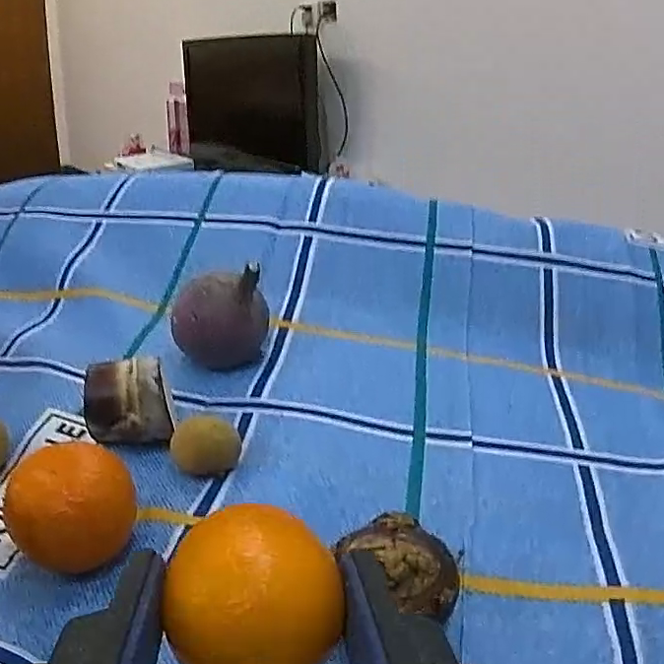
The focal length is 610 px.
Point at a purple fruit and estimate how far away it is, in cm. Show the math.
Location: (221, 311)
Opposite edges: (209, 273), (231, 369)
Apparent span = √((231 − 209)² + (369 − 273)²) = 98 px
Physical span ≈ 5.0 cm
Distance from the camera = focal length × physical span / apparent span = 610 × 5.0 / 98 = 31.1 cm
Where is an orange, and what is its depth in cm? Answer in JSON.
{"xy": [253, 591], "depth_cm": 10.4}
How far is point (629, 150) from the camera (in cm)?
100.1
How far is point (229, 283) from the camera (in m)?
0.30
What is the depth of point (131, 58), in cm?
275.7
